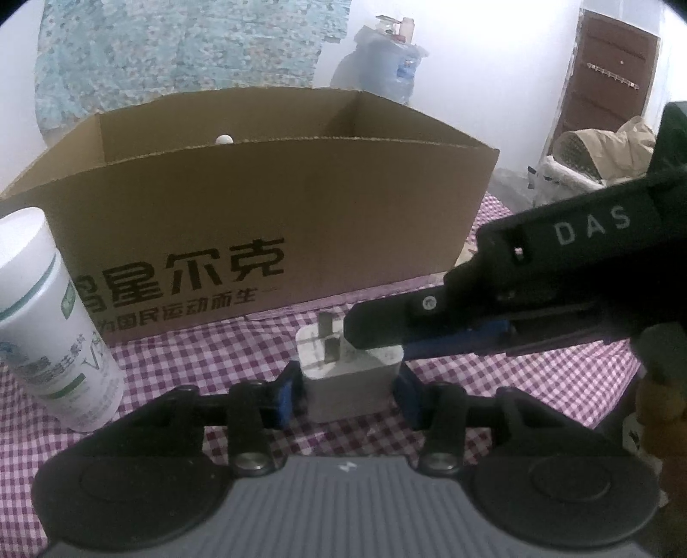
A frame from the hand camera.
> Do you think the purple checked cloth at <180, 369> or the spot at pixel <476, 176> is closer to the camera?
the purple checked cloth at <180, 369>
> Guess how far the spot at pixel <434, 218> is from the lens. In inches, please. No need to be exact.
9 in
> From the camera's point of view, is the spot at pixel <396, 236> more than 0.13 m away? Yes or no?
yes
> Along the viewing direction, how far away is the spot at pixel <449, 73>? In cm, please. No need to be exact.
148 cm
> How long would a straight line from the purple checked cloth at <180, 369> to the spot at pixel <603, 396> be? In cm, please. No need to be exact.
32 cm
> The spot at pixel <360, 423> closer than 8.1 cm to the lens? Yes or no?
no
